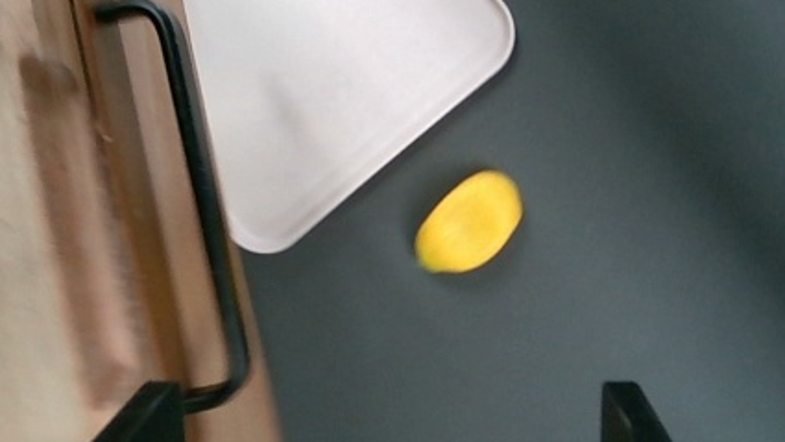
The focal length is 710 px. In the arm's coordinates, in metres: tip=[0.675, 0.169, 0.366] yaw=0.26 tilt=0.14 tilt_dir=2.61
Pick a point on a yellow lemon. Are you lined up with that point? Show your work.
Yellow lemon: at (471, 222)
Spot straight below the gripper: (468, 212)
Gap right in the image ~ 0.002 m
Gap up in the image ~ -0.008 m
Image right, in the arm's axes = (cos(yaw), sin(yaw)) = (cos(0.26), sin(0.26)) = (0.966, 0.257)
Image up, in the arm's axes = (-sin(yaw), cos(yaw)) = (-0.257, 0.966)
Move = gap right * image right + gap up * image up = 0.002 * (0.966, 0.257) + (-0.008) * (-0.257, 0.966) = (0.004, -0.007) m
New position = tip + move = (0.675, 0.169) + (0.004, -0.007) = (0.679, 0.162) m
Distance to move = sqrt(0.004**2 + (-0.007)**2) = 0.008 m
Lined up (within 0.02 m)? 0.008 < 0.02, so yes
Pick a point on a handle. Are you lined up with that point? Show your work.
Handle: at (119, 10)
Spot straight below the gripper: (468, 212)
Gap right in the image ~ -0.125 m
Gap up in the image ~ 0.108 m
Image right, in the arm's axes = (cos(yaw), sin(yaw)) = (cos(0.26), sin(0.26)) = (0.966, 0.257)
Image up, in the arm's axes = (-sin(yaw), cos(yaw)) = (-0.257, 0.966)
Move = gap right * image right + gap up * image up = -0.125 * (0.966, 0.257) + 0.108 * (-0.257, 0.966) = (-0.149, 0.072) m
New position = tip + move = (0.675, 0.169) + (-0.149, 0.072) = (0.526, 0.241) m
Distance to move = sqrt((-0.149)**2 + 0.072**2) = 0.165 m
Lined up (within 0.02 m)? 0.165 >= 0.02, so no
